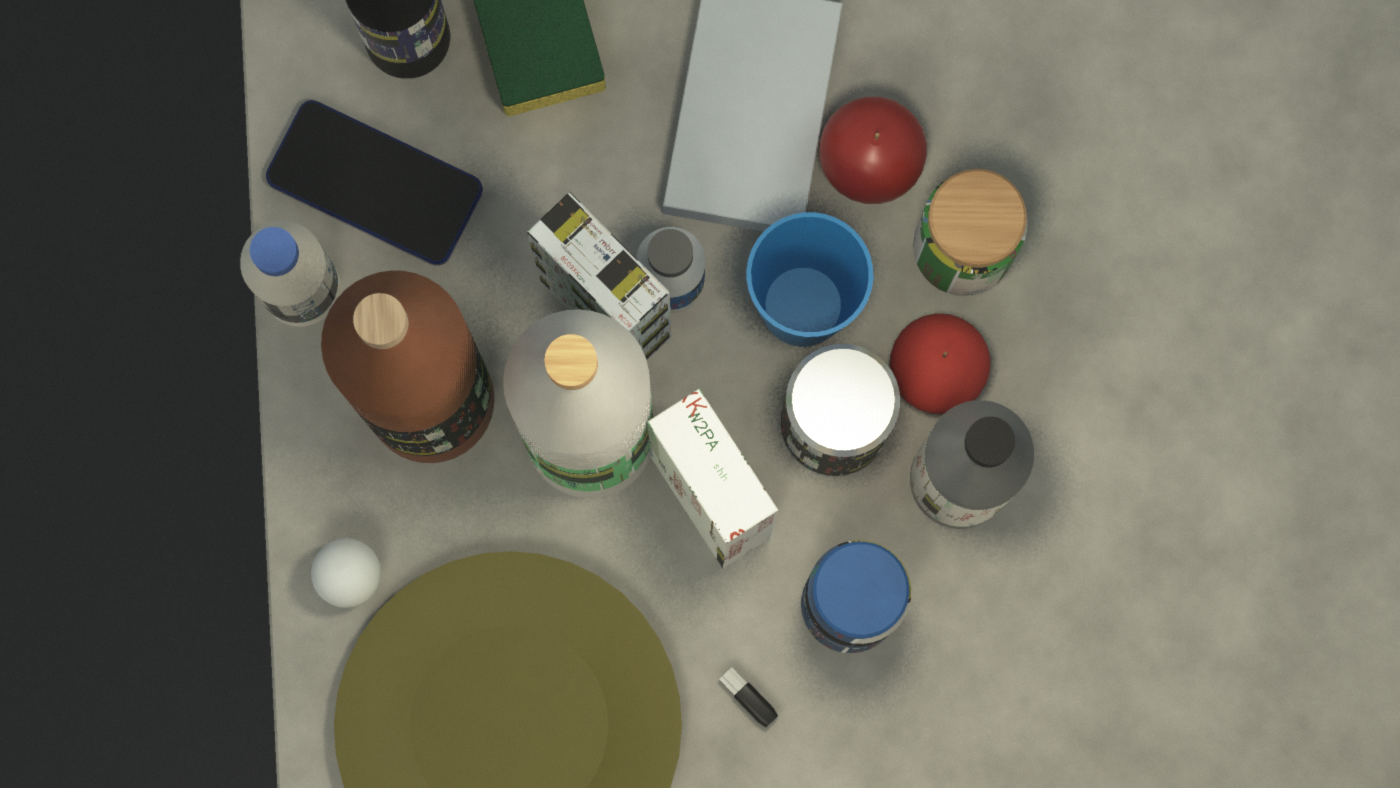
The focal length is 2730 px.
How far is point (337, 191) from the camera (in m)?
1.887
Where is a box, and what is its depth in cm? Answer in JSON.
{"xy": [752, 111], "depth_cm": 187.7}
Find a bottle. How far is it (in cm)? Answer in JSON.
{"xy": [581, 401], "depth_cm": 159.2}
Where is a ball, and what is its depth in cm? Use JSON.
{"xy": [346, 572], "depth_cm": 180.9}
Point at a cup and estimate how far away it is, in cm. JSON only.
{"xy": [809, 277], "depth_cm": 188.3}
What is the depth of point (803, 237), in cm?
182.1
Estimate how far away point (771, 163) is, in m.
1.872
